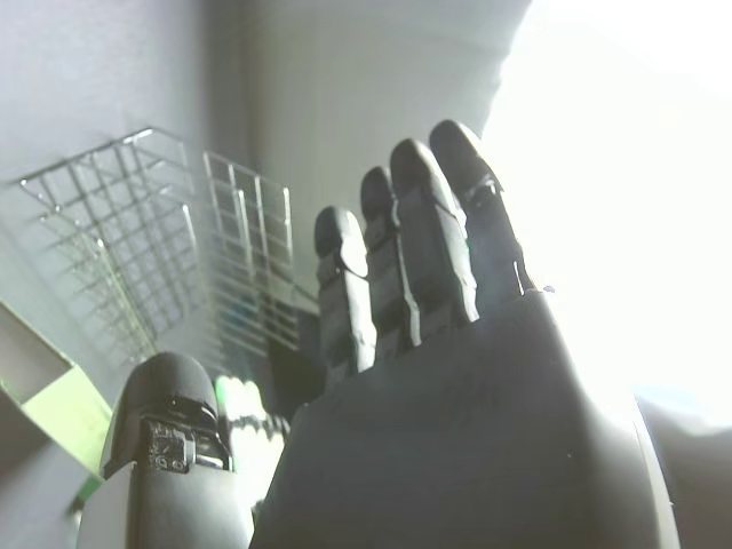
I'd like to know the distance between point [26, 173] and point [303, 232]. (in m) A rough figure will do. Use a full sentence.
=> distance from point [26, 173] to point [303, 232] is roughly 0.28 m
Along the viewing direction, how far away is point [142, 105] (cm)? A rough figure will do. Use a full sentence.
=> From the lens, point [142, 105] is about 29 cm away.
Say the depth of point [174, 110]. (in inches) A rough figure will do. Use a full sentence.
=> From where the picture was taken, point [174, 110] is about 12 in away.
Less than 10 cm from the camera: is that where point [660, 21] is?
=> no
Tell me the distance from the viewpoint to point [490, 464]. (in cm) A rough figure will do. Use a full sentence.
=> From where the picture was taken, point [490, 464] is about 6 cm away.
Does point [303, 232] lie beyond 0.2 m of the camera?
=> yes
